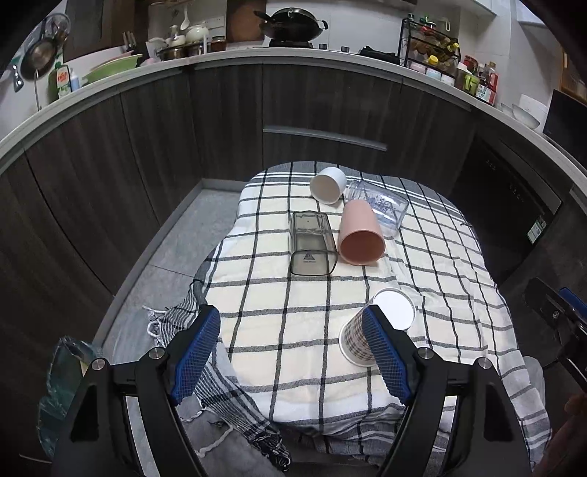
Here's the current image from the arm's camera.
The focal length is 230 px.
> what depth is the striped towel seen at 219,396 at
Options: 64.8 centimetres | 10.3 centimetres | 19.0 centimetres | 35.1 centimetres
19.0 centimetres
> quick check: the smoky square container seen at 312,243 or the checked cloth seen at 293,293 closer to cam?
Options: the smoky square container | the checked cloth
the checked cloth
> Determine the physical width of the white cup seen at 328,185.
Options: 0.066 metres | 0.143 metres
0.066 metres
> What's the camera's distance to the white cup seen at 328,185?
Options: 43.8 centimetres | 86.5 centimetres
43.8 centimetres
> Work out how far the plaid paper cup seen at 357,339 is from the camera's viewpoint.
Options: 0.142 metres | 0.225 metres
0.225 metres
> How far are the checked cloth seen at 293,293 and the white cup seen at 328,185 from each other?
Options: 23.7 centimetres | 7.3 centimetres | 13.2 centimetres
23.7 centimetres
